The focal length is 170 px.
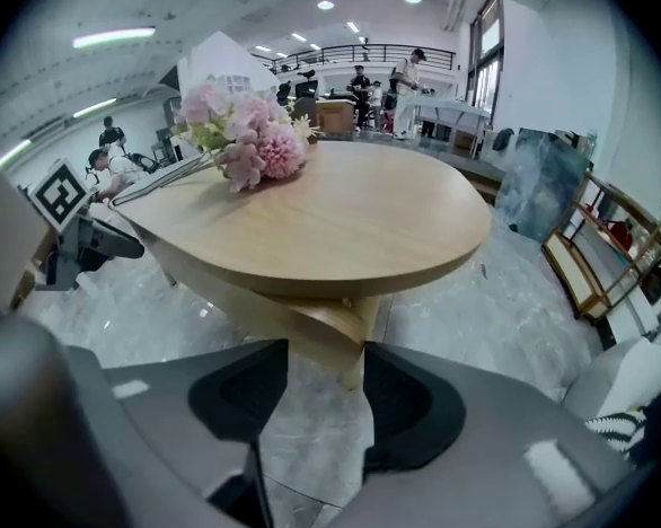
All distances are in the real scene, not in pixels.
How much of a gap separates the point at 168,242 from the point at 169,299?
74.2 cm

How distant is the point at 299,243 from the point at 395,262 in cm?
5.1

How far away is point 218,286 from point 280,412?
0.433 meters

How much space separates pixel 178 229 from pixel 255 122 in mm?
112

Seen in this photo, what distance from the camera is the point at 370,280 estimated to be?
0.075 metres

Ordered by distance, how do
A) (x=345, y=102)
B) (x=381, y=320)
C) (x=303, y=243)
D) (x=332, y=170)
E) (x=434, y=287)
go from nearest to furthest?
(x=303, y=243) < (x=332, y=170) < (x=381, y=320) < (x=434, y=287) < (x=345, y=102)

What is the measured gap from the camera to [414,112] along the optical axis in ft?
6.404

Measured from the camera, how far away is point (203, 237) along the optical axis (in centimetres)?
9.8

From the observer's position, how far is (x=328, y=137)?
5.788ft

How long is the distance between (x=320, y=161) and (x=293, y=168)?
0.079 m

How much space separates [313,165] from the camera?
20.8 cm

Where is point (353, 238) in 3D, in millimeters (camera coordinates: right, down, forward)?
(13, -14, 93)

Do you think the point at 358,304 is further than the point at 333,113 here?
No

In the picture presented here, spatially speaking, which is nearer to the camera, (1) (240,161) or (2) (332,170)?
(1) (240,161)

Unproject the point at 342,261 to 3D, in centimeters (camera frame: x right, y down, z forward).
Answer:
(0.6, -0.1, 8.1)

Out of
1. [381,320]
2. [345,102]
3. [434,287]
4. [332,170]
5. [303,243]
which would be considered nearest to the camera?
[303,243]

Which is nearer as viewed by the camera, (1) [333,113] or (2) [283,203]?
(2) [283,203]

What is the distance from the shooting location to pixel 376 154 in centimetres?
27.7

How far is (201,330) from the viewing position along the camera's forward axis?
0.474m

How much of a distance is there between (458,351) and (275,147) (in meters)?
0.662

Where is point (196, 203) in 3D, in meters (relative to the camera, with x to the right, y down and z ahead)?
(-0.136, -0.061, 0.140)

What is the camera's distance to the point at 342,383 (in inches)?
15.17

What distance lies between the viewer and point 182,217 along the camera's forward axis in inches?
4.77
